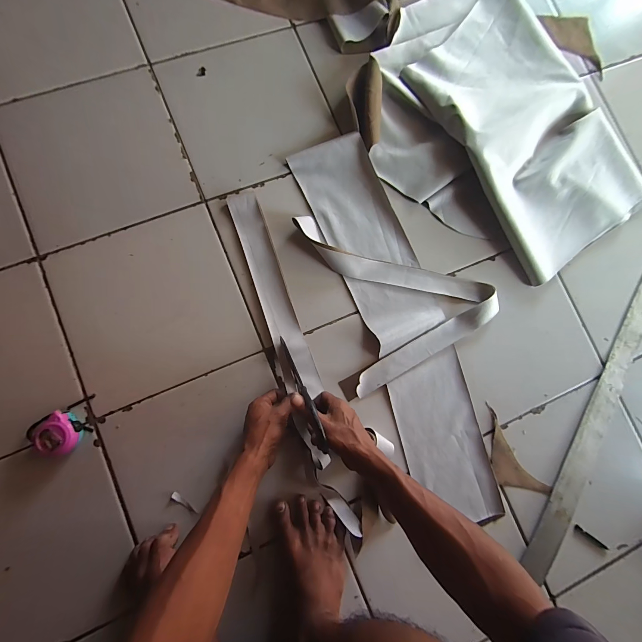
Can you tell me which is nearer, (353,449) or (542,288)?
(353,449)

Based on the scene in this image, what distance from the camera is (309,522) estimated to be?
484 mm

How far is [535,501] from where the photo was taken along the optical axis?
1.732 feet

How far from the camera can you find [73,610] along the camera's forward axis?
18.16 inches

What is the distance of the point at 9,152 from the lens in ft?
1.719

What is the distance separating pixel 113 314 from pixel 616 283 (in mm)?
972

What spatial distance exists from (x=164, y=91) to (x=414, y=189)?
0.516m

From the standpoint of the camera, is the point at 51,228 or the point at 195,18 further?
the point at 195,18

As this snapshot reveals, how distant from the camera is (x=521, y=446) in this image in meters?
0.543

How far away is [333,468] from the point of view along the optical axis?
52.1cm

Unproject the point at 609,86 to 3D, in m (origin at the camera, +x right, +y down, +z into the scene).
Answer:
(0.648, -0.526, 0.662)

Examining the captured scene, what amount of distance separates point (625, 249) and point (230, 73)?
2.874 feet

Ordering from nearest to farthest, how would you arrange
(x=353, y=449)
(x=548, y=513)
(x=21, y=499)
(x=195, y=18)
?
(x=353, y=449) < (x=21, y=499) < (x=548, y=513) < (x=195, y=18)

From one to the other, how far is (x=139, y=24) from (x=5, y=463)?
816 mm

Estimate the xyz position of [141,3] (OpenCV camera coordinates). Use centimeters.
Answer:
(-34.7, -61.3, 57.0)

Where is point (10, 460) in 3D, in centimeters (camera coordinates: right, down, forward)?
(-49.4, 22.2, 46.9)

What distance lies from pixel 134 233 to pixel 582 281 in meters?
0.880

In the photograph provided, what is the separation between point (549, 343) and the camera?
572 mm

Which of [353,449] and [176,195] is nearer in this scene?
[353,449]

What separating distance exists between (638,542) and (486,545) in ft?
1.537

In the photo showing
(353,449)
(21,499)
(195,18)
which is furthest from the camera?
(195,18)

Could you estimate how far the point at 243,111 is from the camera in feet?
1.869

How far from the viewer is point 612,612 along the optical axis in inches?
20.20
